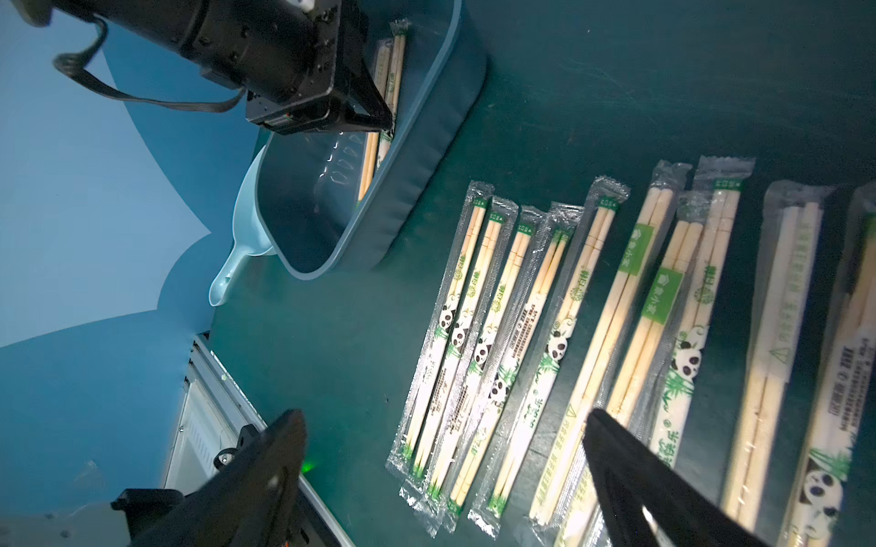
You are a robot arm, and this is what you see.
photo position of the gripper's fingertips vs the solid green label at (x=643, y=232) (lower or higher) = lower
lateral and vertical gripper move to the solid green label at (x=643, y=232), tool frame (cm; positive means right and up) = (11.6, 2.4)
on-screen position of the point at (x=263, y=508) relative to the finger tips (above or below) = below
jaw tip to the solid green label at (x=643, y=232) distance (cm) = 15.7
